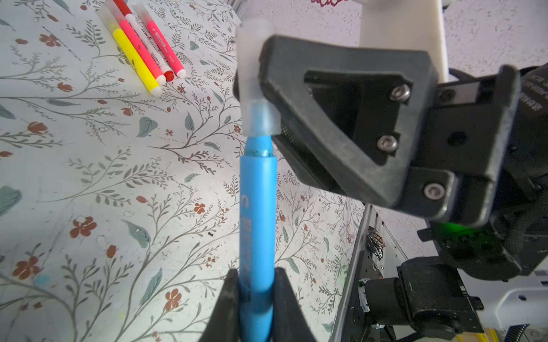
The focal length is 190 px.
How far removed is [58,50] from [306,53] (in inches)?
11.42

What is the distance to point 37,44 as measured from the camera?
0.200 metres

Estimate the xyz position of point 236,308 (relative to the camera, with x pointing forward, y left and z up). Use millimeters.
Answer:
(69, 8, -47)

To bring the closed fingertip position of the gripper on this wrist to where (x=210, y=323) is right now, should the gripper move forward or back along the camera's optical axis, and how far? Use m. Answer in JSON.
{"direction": "back", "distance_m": 0.033}

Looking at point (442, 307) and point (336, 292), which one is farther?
point (336, 292)

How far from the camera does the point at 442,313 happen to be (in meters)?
0.245

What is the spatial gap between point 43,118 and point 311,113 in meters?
0.242

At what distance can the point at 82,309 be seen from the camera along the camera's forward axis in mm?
140

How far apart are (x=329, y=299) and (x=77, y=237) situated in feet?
1.085

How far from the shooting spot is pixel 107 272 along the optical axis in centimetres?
15.7

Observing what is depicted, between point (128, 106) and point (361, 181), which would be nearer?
point (361, 181)

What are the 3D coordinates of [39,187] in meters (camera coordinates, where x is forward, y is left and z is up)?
(0.154, 0.176, -0.014)

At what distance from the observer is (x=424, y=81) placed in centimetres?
8.3

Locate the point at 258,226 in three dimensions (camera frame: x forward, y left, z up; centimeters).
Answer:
(7.2, 0.0, -2.0)

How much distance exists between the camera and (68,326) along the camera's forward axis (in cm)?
13.3

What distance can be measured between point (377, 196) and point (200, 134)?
25.3 cm

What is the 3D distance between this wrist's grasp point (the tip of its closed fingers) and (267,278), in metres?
0.023

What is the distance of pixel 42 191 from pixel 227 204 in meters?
0.171

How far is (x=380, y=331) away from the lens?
1.095ft

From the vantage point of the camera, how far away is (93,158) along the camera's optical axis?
18.7 cm

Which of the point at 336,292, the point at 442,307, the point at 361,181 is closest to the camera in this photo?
the point at 361,181

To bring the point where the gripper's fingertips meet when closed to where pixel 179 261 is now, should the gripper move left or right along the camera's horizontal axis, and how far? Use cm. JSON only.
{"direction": "left", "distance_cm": 7.9}

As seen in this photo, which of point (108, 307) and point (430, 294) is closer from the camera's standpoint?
point (108, 307)

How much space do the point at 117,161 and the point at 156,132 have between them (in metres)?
0.059

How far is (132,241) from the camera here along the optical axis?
17.7 centimetres

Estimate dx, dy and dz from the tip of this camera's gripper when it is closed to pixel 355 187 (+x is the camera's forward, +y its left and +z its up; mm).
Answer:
(-11, -43, 43)

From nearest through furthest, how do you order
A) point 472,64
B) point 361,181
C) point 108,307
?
point 361,181 < point 108,307 < point 472,64
